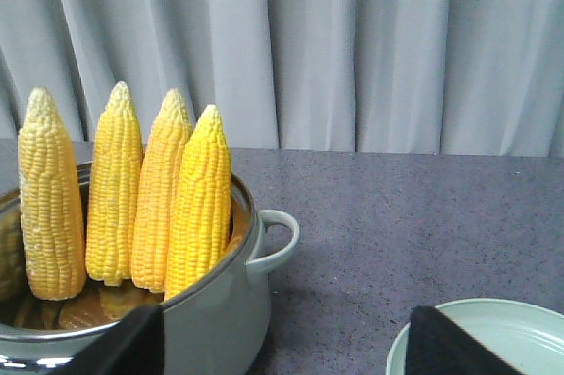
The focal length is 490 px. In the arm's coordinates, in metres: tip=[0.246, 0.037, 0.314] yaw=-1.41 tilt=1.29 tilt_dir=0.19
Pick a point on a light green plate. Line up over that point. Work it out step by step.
Light green plate: at (545, 345)
Spot straight below the gripper: below the picture
Error right in the picture ~ 0.206 m
Error up in the picture ~ 0.191 m
Picture right, in the arm's axes = (cos(yaw), sin(yaw)) = (cos(-1.41), sin(-1.41)) = (0.160, -0.987)
Picture up, in the arm's axes = (-sin(yaw), cos(yaw)) = (0.987, 0.160)
Move = error right * picture right + error up * picture up = 0.206 * (0.160, -0.987) + 0.191 * (0.987, 0.160) = (0.221, -0.173) m
Target = tip + move = (0.246, 0.037) + (0.221, -0.173) = (0.467, -0.136) m
Length of the move = sqrt(0.221**2 + (-0.173)**2) = 0.281 m
Already lined up (within 0.02 m)? 0.281 >= 0.02, so no
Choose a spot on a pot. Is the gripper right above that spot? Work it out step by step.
Pot: at (216, 320)
Spot straight below the gripper: below the picture
Error right in the picture ~ -0.059 m
Error up in the picture ~ 0.150 m
Picture right, in the arm's axes = (cos(yaw), sin(yaw)) = (cos(-1.41), sin(-1.41)) = (0.160, -0.987)
Picture up, in the arm's axes = (-sin(yaw), cos(yaw)) = (0.987, 0.160)
Move = error right * picture right + error up * picture up = -0.059 * (0.160, -0.987) + 0.150 * (0.987, 0.160) = (0.139, 0.082) m
Target = tip + move = (0.246, 0.037) + (0.139, 0.082) = (0.385, 0.119) m
Length of the move = sqrt(0.139**2 + 0.082**2) = 0.161 m
Lined up (within 0.02 m)? 0.161 >= 0.02, so no
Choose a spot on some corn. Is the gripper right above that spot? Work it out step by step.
Corn: at (118, 147)
Spot straight below the gripper: below the picture
Error right in the picture ~ -0.158 m
Error up in the picture ~ 0.307 m
Picture right, in the arm's axes = (cos(yaw), sin(yaw)) = (cos(-1.41), sin(-1.41)) = (0.160, -0.987)
Picture up, in the arm's axes = (-sin(yaw), cos(yaw)) = (0.987, 0.160)
Move = error right * picture right + error up * picture up = -0.158 * (0.160, -0.987) + 0.307 * (0.987, 0.160) = (0.278, 0.205) m
Target = tip + move = (0.246, 0.037) + (0.278, 0.205) = (0.524, 0.242) m
Length of the move = sqrt(0.278**2 + 0.205**2) = 0.345 m
Lined up (within 0.02 m)? 0.345 >= 0.02, so no
